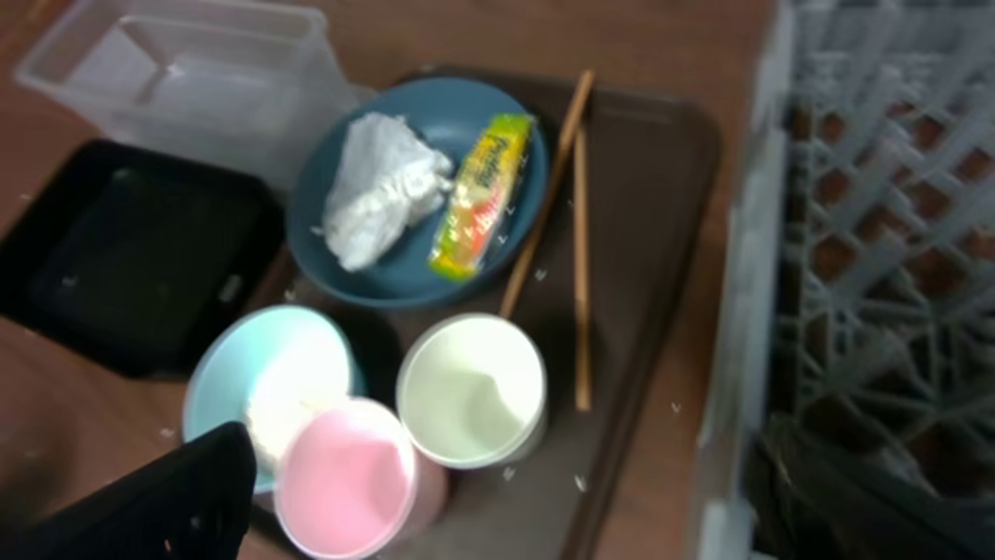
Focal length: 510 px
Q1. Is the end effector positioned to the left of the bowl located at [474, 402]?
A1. No

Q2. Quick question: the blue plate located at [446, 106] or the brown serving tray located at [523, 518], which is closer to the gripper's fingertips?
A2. The brown serving tray

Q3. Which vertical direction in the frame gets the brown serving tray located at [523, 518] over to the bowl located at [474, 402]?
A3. Up

